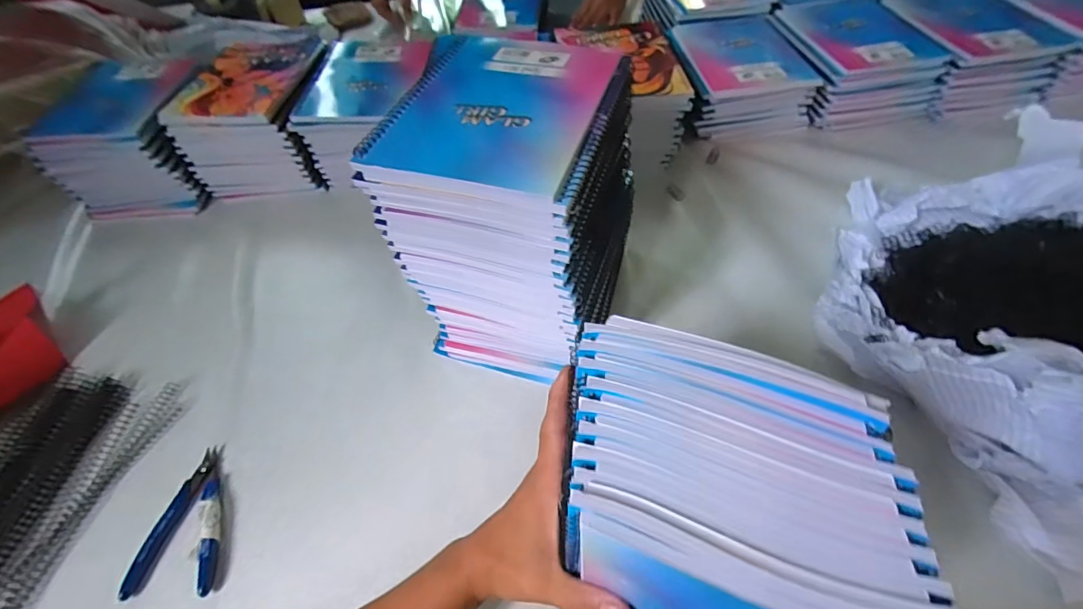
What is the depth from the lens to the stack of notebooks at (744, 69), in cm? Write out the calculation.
Opposite edges: (666, 32), (806, 125)
True span across the view: about 25.2 cm
Span in pixels = sqrt((806 - 666)^2 + (125 - 32)^2) = 168 px
Focal length: about 480 px
Depth = focal length * true span / span in pixels = 480 * 25.2 / 168 = 72.0 cm
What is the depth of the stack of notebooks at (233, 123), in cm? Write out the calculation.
Opposite edges: (315, 33), (215, 197)
True span across the view: about 27.7 cm
Span in pixels = sqrt((315 - 215)^2 + (197 - 33)^2) = 192 px
Depth = focal length * true span / span in pixels = 480 * 27.7 / 192 = 69.2 cm
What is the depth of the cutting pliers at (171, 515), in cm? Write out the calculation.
Opposite edges: (212, 447), (124, 601)
True span across the view: about 15.1 cm
Span in pixels = sqrt((212 - 124)^2 + (601 - 447)^2) = 177 px
Depth = focal length * true span / span in pixels = 480 * 15.1 / 177 = 40.9 cm
